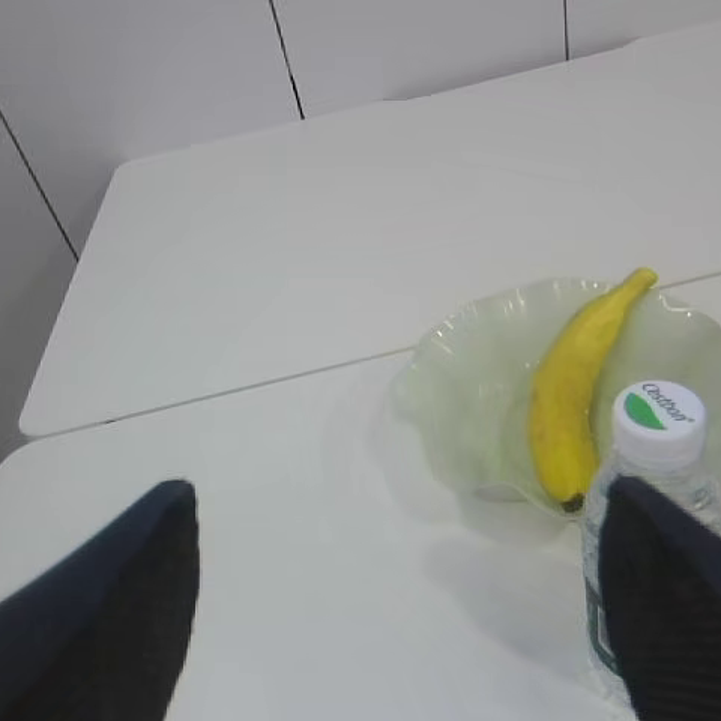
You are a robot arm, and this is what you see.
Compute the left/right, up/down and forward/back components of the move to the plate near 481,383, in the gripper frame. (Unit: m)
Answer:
Right by 0.066 m, down by 0.152 m, forward by 0.387 m
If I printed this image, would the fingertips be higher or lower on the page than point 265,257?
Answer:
Lower
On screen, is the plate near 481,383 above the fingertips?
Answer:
Yep
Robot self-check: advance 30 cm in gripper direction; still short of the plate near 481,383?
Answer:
Yep
